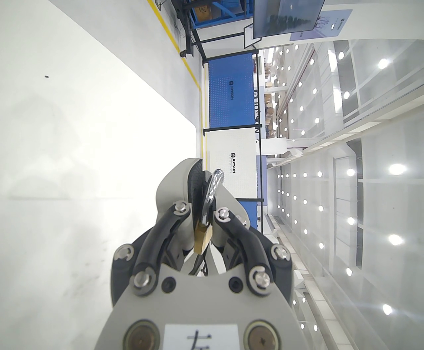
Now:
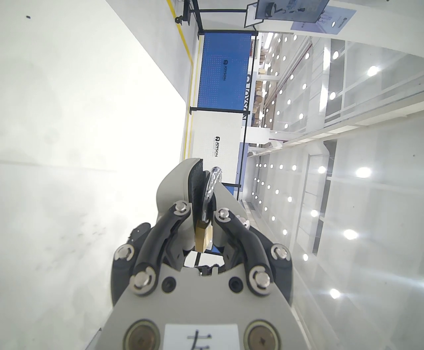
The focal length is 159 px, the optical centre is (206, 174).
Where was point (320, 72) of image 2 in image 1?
[329, 74]
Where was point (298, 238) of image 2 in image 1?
[337, 250]
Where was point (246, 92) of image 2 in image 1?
[255, 106]
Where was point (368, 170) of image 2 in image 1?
[401, 166]
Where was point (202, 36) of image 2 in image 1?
[207, 64]
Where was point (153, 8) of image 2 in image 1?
[159, 48]
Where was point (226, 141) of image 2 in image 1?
[242, 156]
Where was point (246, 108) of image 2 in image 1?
[258, 122]
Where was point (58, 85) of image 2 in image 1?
[77, 130]
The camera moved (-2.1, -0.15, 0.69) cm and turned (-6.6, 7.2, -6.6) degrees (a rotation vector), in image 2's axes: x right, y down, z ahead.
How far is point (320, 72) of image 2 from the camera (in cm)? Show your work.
Same point in image 1: (329, 74)
Lens distortion: too large to triangulate
Depth by eye ≈ 385.5 cm
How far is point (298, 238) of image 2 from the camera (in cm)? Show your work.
Same point in image 1: (337, 250)
Lens distortion: too large to triangulate
Depth by eye ≈ 472.8 cm
